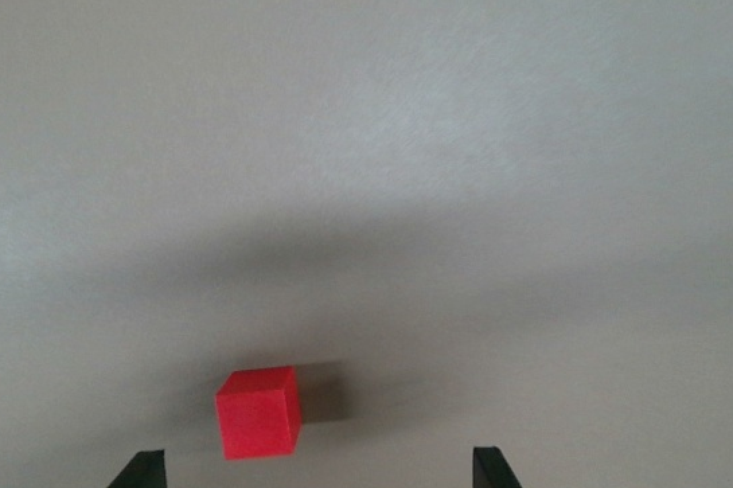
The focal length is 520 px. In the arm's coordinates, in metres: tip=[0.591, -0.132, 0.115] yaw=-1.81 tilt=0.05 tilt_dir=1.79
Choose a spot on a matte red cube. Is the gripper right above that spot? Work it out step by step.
Matte red cube: pixel (257, 401)
Spot straight below the gripper: (342, 348)
Offset right in the picture ≈ -0.039 m
Offset up in the picture ≈ -0.015 m
Picture right, in the arm's axes = (cos(yaw), sin(yaw)) = (cos(-1.81), sin(-1.81)) = (-0.237, -0.972)
Picture up, in the arm's axes = (-sin(yaw), cos(yaw)) = (0.972, -0.237)
Move = offset right × picture right + offset up × picture up = -0.039 × (-0.237, -0.972) + (-0.015) × (0.972, -0.237) = (-0.005, 0.041) m
Target = tip + move = (0.591, -0.132) + (-0.005, 0.041) = (0.586, -0.091) m
Distance to move = √((-0.005)² + 0.041²) = 0.041 m
Lined up (within 0.02 m)? 0.041 ≥ 0.02, so no
